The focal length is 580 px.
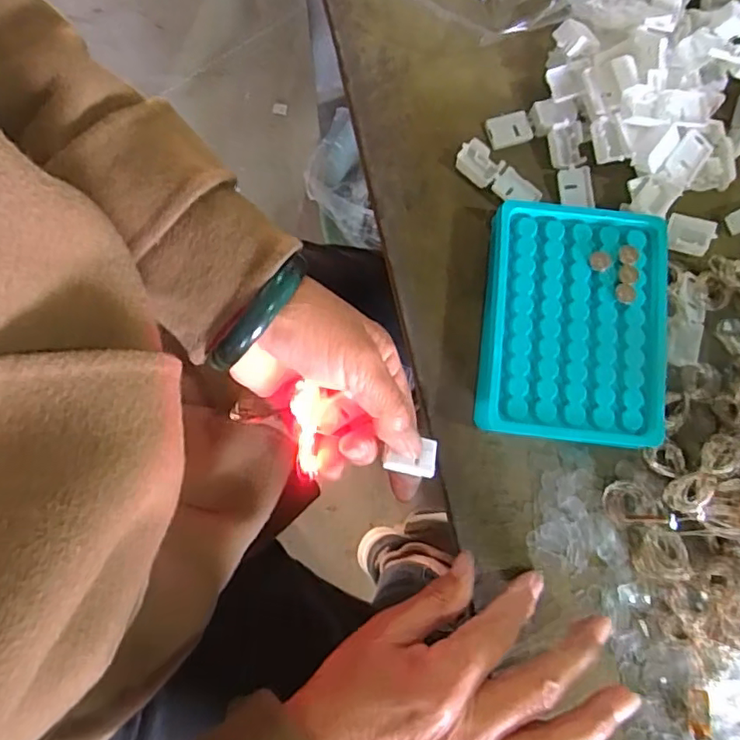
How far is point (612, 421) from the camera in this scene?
0.310 metres

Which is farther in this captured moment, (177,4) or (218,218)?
(177,4)

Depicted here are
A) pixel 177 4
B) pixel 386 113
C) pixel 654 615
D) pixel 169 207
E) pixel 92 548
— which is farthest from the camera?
pixel 177 4

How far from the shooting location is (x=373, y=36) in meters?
0.371

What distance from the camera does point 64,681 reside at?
212mm

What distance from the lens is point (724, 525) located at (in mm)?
300

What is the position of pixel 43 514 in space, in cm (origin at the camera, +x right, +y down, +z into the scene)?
(-9.5, 4.2, 17.0)

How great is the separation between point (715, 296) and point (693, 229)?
0.135ft

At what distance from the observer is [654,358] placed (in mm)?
316

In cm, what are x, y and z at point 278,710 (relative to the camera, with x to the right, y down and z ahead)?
(-4.5, 17.0, 29.0)

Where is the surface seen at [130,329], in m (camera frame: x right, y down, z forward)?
(-0.090, -0.015, 0.219)

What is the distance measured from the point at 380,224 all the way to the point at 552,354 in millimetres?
128

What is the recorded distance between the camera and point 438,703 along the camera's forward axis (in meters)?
0.258

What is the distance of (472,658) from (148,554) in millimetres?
155

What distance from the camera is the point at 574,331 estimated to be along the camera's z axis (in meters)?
0.319

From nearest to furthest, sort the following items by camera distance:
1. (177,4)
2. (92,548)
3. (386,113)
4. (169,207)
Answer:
(92,548) → (169,207) → (386,113) → (177,4)

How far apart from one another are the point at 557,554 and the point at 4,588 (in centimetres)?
26.3

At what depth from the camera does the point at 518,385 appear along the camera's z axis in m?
0.312

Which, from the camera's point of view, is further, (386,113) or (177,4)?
(177,4)

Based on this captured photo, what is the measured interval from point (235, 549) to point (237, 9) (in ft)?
3.757

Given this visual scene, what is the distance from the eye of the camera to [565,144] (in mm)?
358

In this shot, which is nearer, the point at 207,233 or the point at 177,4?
the point at 207,233

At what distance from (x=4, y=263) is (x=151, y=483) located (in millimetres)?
84
